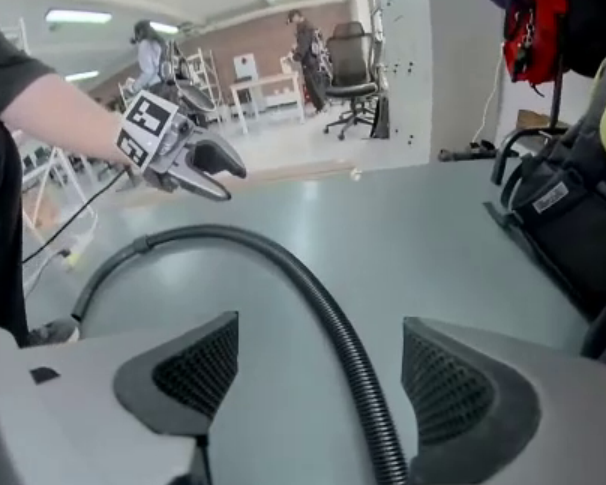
Seen from the camera, pixel (414, 156) lies at a depth of 129 cm.
Seen from the camera, pixel (474, 51) lies at a depth of 69 cm.
Seen from the camera, pixel (207, 15) lies at a depth of 326 cm.
Seen from the camera, pixel (276, 385) lies at a depth of 30 cm.
Seen from the camera, pixel (431, 138) lies at a depth of 101 cm.
